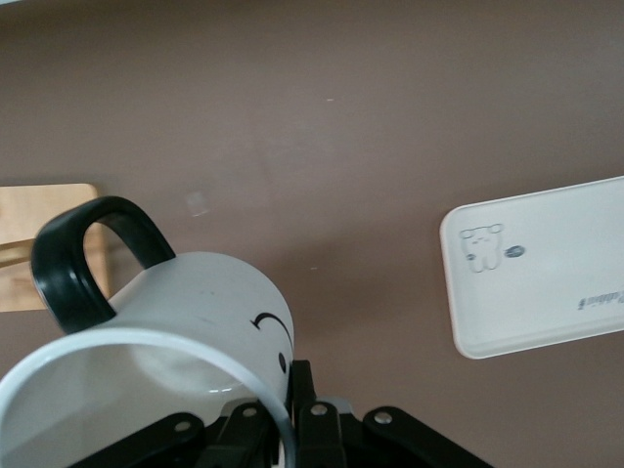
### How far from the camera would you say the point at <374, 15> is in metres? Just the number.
0.480

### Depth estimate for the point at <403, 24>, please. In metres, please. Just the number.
0.483

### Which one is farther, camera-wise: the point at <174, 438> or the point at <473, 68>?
point at <473, 68>

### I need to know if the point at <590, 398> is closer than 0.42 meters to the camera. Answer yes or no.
No

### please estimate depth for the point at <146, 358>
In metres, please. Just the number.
0.191

